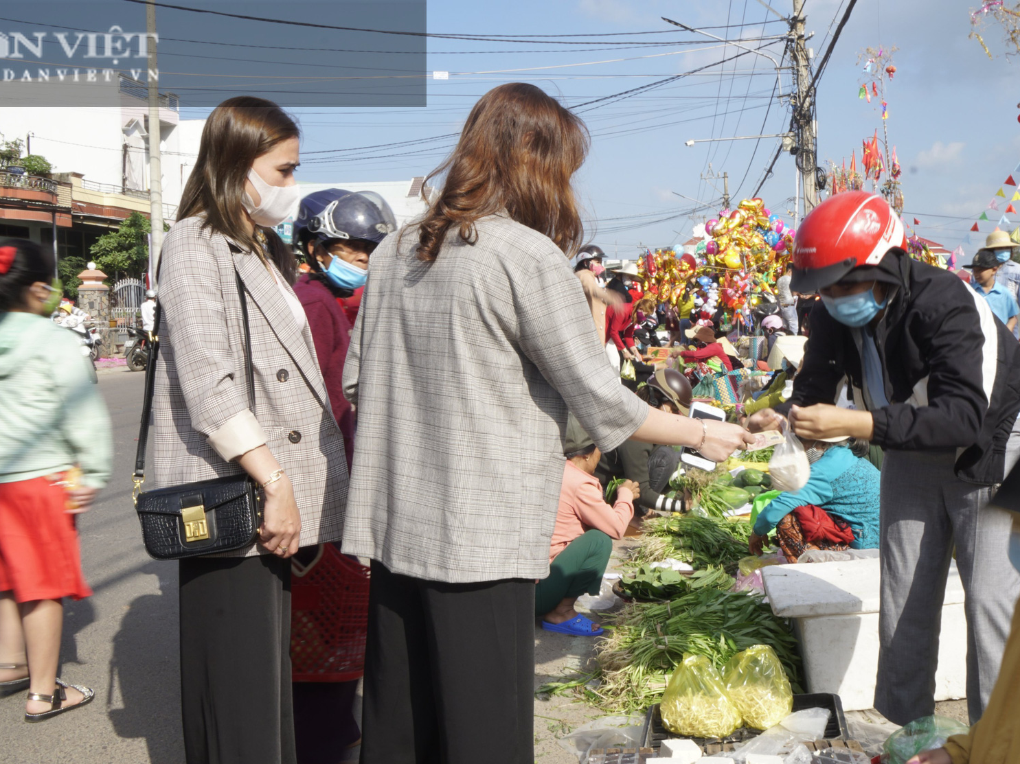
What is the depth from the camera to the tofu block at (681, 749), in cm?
277.9
